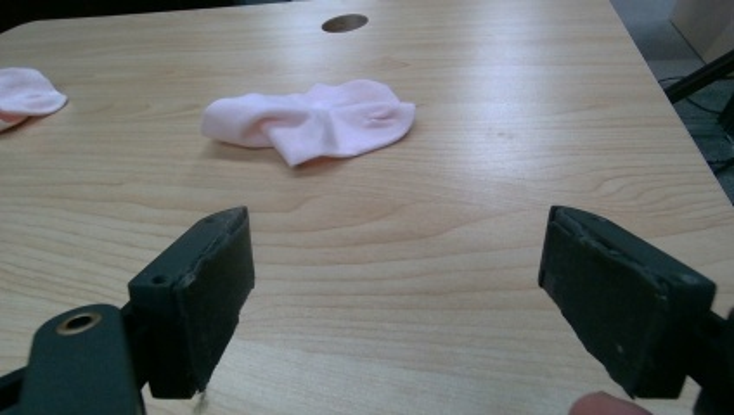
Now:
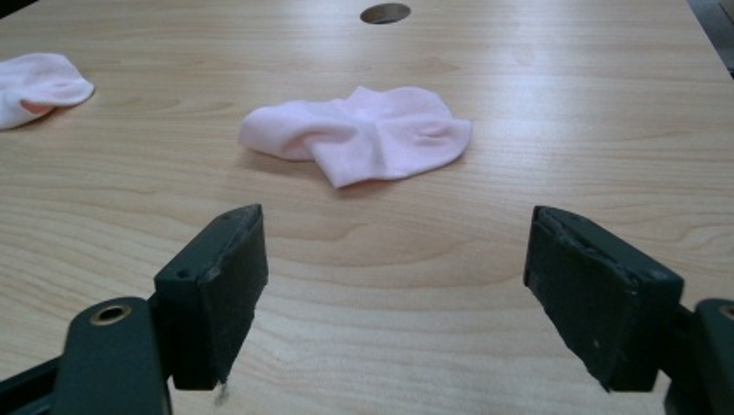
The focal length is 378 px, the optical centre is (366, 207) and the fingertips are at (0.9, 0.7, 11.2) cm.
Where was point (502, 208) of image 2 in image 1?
[445, 175]
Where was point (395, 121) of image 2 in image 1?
[347, 109]
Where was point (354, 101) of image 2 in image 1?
[311, 95]
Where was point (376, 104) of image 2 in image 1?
[331, 96]
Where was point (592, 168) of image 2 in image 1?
[529, 139]
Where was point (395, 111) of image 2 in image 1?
[348, 101]
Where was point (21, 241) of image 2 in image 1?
out of view
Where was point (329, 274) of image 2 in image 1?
[284, 239]
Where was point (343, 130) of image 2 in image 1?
[296, 115]
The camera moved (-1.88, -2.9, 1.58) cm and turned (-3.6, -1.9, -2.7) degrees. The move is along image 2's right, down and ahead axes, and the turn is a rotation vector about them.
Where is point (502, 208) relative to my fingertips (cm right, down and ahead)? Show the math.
Same point in image 1: (445, 175)
Lens distortion: small
Corrected for the turn = (445, 175) rotated by (3.6, 1.9, 2.7) degrees = (461, 155)
Disparity in y = 155 − 208 = -53 px
Pixels from centre = 155 − 207 = -52 px
Depth = (focal length × move down − pixels from centre × move ahead) / disparity = (378 × (-2.9) − (-52) × 1.58) / (-53) = (-1096.2 − (-82.16)) / (-53) = -1014.04 / (-53) = 19.1 cm
Right of the camera = (x − centre x) × depth / focal length = (502 − 366) × 19.1 / 378 = 6.9 cm
Down from the camera = (y − centre y) × depth / focal length = (208 − 207) × 19.1 / 378 = 0.1 cm
Offset = (right, down, depth) − fingertips = (6.9, 0.1, 19.1) − (0.9, 0.7, 11.2) = (6.0, -0.6, 7.9) cm
Between the fingers? no
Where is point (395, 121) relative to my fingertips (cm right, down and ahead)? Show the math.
Same point in image 1: (347, 109)
Lens distortion: small
Corrected for the turn = (347, 109) rotated by (3.6, 1.9, 2.7) degrees = (365, 83)
Disparity in y = 83 − 121 = -38 px
Pixels from centre = 83 − 207 = -124 px
Depth = (focal length × move down − pixels from centre × move ahead) / disparity = (378 × (-2.9) − (-124) × 1.58) / (-38) = (-1096.2 − (-195.92)) / (-38) = -900.28 / (-38) = 23.7 cm
Right of the camera = (x − centre x) × depth / focal length = (395 − 366) × 23.7 / 378 = 1.8 cm
Down from the camera = (y − centre y) × depth / focal length = (121 − 207) × 23.7 / 378 = -5.4 cm
Offset = (right, down, depth) − fingertips = (1.8, -5.4, 23.7) − (0.9, 0.7, 11.2) = (0.9, -6.1, 12.5) cm
Between the fingers? no
